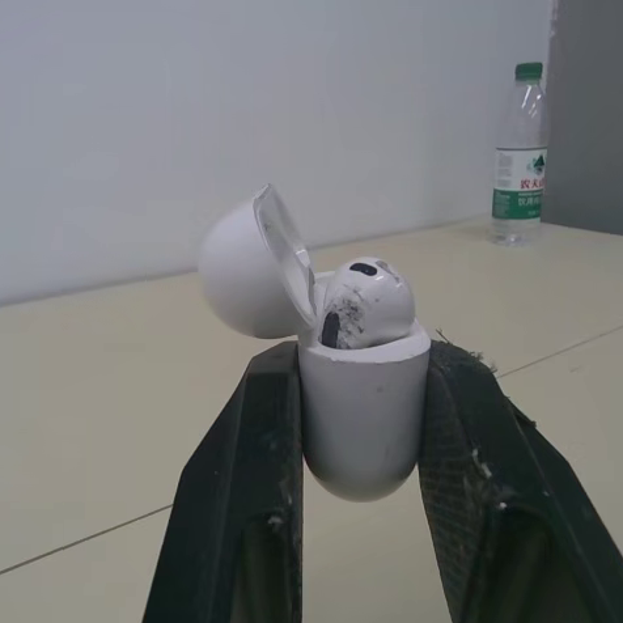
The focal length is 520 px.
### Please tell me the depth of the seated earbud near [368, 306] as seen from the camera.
7.7 centimetres.

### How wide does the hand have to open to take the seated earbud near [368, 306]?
1.4 centimetres.

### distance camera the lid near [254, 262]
7.0 centimetres.

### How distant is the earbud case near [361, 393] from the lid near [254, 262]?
2.4 centimetres.

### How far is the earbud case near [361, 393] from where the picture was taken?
7.5 centimetres.

